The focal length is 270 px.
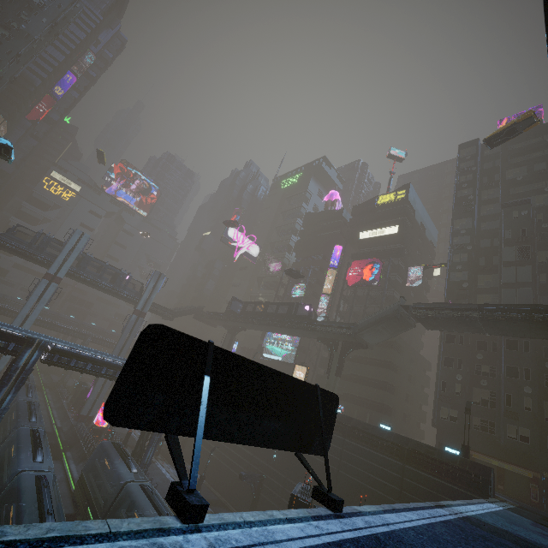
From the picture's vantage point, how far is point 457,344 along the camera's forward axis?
112 ft

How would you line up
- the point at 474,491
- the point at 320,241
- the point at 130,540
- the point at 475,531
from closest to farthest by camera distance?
the point at 130,540 → the point at 475,531 → the point at 474,491 → the point at 320,241

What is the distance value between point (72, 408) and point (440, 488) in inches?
2114

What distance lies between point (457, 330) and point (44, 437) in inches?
2128

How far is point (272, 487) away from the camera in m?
31.1

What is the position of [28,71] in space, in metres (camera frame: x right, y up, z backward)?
(-71.57, 59.08, -79.94)

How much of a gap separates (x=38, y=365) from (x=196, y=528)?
97767 millimetres

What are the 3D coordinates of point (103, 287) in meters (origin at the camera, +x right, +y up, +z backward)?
(-29.67, -2.31, -47.59)

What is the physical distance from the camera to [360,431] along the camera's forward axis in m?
28.2

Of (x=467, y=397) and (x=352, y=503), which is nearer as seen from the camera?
(x=352, y=503)

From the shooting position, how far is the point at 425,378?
48.3 meters

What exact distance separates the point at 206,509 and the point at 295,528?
2.18 metres

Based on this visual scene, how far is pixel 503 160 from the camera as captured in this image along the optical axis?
142 ft

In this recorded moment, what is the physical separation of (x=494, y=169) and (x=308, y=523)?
2172 inches

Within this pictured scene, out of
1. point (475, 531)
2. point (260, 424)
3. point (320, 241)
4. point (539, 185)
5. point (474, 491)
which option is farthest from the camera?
point (320, 241)

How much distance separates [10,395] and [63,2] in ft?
291

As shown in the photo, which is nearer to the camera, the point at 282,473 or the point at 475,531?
the point at 475,531

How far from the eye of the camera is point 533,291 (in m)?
31.6

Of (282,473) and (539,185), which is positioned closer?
(282,473)

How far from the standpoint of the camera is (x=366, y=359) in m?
43.3

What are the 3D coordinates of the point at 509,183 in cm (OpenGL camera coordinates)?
(3511, 1345, -4078)

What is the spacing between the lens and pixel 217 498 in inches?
1345

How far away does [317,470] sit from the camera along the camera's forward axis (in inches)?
1138
